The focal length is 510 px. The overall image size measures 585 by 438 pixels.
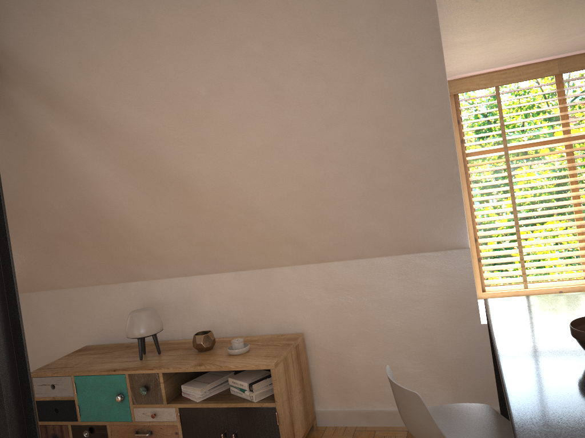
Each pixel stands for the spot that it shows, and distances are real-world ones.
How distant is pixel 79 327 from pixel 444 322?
8.96 feet

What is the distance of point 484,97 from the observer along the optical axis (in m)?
3.46

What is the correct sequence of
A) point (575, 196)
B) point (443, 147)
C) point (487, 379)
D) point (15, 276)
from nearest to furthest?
1. point (15, 276)
2. point (443, 147)
3. point (487, 379)
4. point (575, 196)

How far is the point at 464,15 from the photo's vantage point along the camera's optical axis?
2130 millimetres

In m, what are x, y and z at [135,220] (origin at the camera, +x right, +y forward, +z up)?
(-0.96, 3.09, -0.14)

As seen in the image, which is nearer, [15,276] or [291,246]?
[15,276]

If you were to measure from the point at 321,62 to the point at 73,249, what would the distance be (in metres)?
2.32

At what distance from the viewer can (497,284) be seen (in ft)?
11.9

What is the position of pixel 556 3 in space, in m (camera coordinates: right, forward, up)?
(1.12, 2.15, 0.82)

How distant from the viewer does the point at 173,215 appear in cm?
301

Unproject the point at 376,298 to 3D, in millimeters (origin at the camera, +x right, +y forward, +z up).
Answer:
(535, 3215, -643)

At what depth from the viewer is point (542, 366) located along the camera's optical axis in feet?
5.10

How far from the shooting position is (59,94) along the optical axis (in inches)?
90.4

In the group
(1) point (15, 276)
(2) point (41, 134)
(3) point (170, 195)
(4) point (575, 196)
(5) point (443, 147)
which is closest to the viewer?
(1) point (15, 276)

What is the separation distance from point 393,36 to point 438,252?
159 cm

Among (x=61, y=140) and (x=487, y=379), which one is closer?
(x=61, y=140)

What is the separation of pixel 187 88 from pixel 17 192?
1441 mm

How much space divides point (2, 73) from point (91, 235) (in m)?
1.31

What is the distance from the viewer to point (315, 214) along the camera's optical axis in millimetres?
2882

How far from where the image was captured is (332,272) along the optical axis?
3293 millimetres

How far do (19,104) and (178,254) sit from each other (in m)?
1.40

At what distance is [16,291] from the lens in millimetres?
2075

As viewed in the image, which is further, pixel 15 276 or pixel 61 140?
pixel 61 140
